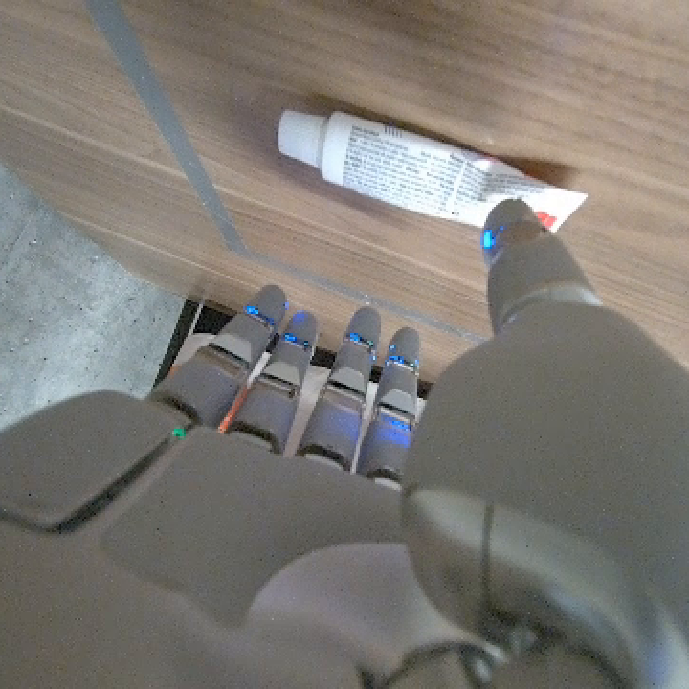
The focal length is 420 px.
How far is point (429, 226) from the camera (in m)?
0.225
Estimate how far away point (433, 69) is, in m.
0.141
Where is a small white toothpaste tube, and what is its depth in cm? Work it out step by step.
Location: (416, 171)
Opposite edges: (278, 130), (564, 220)
Size in pixels = √((564 - 278)² + (220 - 130)²) = 300 px
Real size ≈ 11.8 cm
Depth = focal length × real size / size in pixels = 420 × 11.8 / 300 = 16.5 cm
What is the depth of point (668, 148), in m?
0.137
